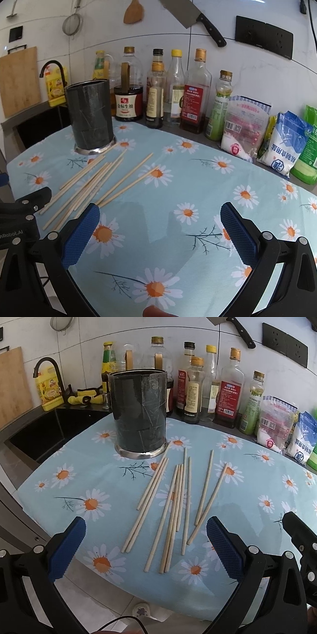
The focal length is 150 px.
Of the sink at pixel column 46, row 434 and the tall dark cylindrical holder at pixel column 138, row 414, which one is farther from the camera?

the sink

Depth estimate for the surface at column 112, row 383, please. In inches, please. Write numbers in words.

eight inches

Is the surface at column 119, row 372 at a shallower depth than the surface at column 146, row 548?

no

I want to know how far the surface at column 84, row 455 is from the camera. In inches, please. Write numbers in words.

twelve inches

